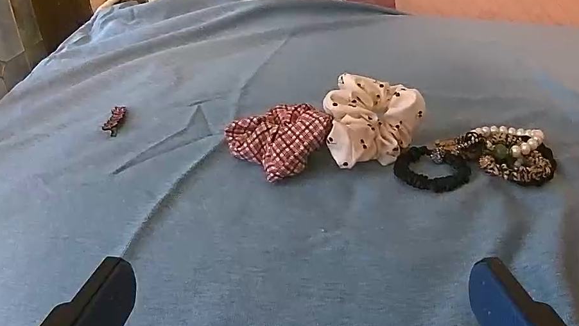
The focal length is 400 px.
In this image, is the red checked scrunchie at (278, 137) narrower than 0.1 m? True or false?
true

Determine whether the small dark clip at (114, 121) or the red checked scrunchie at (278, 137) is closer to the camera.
The red checked scrunchie, I think.

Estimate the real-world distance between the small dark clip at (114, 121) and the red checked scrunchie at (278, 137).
~0.207 m

